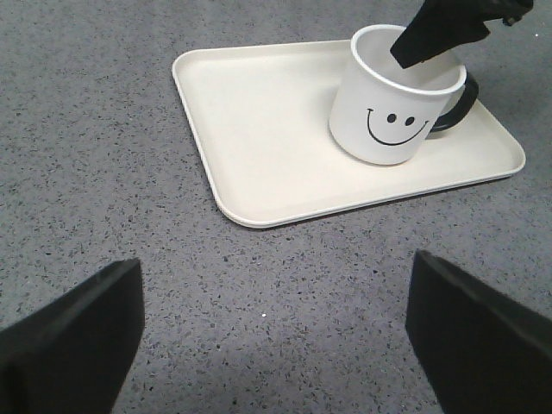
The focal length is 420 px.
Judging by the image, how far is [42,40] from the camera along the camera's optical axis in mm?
419

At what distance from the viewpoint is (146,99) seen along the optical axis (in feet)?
1.275

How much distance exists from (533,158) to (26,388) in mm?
466

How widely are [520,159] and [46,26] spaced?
48.7 cm

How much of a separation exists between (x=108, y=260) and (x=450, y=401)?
24.6cm

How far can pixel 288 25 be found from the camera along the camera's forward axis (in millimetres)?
509

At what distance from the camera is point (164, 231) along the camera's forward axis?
305mm

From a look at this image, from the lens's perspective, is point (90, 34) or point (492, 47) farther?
point (492, 47)

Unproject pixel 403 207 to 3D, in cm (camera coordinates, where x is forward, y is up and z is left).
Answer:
(35.3, -1.6, -10.5)

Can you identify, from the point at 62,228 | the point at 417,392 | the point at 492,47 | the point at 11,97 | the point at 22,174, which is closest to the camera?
the point at 417,392

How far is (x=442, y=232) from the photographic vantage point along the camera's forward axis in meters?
0.344

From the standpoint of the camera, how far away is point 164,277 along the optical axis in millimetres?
283

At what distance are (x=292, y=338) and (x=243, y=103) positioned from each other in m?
0.226

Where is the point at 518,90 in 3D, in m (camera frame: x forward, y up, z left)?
(0.495, 0.112, -0.281)

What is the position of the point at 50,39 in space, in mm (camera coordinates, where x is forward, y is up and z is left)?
(422, 147, 224)

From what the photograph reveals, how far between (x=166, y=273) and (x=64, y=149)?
0.139m

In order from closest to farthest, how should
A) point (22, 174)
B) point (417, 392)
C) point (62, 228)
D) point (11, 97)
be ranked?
point (417, 392)
point (62, 228)
point (22, 174)
point (11, 97)

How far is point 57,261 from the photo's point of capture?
0.913ft

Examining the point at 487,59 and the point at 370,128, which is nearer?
the point at 370,128

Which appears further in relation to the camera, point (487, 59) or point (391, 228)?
point (487, 59)

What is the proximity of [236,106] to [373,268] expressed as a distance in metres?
0.196

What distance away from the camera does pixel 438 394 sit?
93mm

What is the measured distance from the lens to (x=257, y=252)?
0.306 metres
